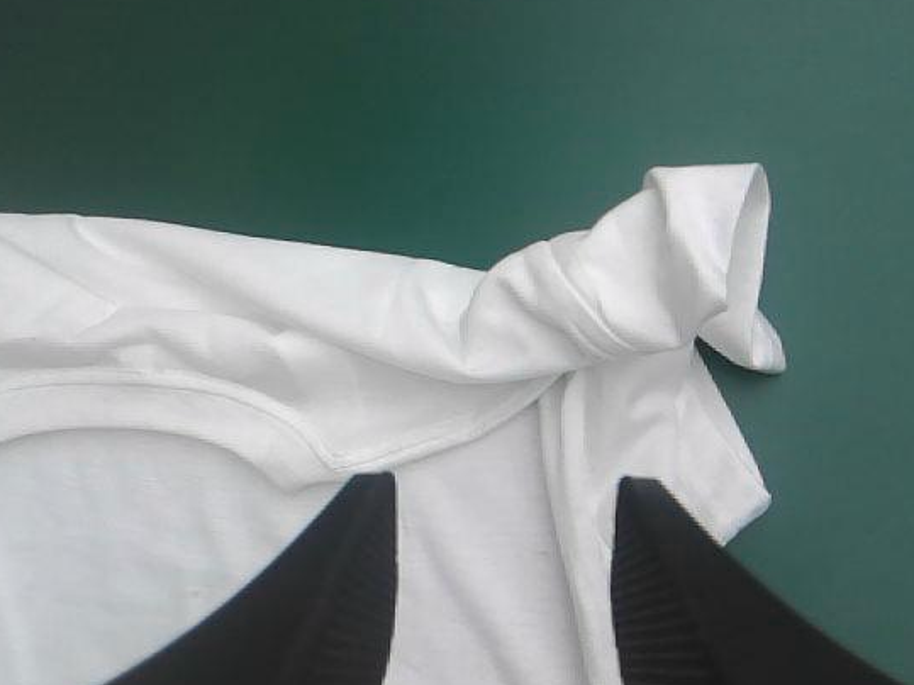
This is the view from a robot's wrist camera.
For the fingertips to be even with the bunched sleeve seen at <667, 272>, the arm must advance 6.1 inches.
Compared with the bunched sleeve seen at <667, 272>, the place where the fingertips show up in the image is lower.
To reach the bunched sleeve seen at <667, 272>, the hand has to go right.
